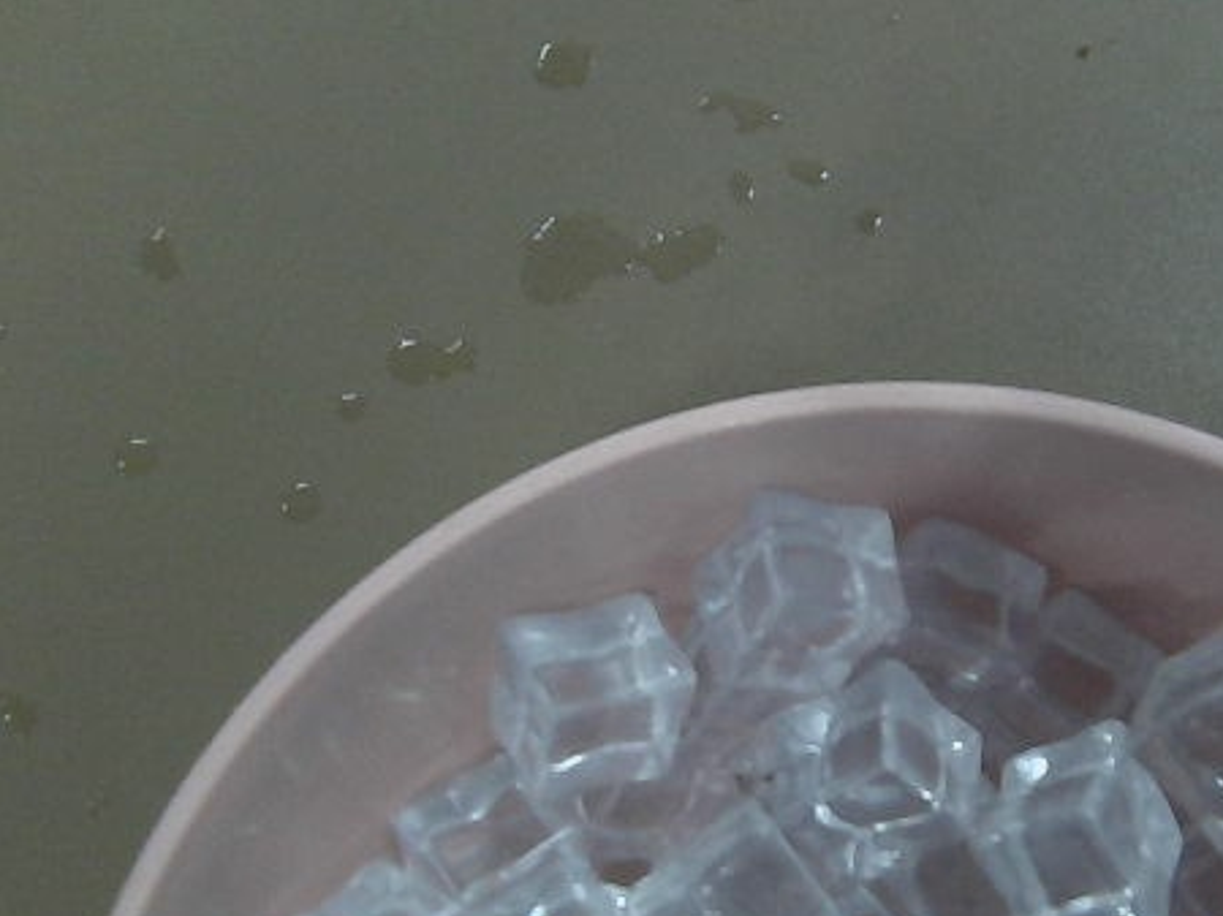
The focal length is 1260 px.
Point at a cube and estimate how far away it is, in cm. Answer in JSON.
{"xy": [593, 686], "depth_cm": 18.2}
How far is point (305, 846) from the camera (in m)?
0.175
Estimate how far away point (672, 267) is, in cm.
26.5
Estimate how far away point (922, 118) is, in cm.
26.4
